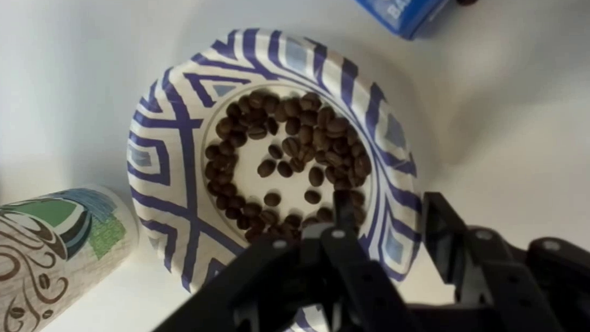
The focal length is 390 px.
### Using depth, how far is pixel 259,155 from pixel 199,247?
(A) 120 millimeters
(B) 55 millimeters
B

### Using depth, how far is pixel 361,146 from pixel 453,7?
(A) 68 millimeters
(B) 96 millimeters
A

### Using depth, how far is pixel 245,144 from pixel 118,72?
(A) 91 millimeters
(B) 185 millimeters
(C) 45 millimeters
A

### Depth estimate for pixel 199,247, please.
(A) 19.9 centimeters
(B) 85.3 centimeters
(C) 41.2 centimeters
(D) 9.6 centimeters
A

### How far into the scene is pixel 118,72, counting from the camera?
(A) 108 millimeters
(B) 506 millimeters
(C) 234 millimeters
C

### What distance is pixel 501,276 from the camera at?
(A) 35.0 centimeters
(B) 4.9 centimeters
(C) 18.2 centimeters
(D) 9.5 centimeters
D

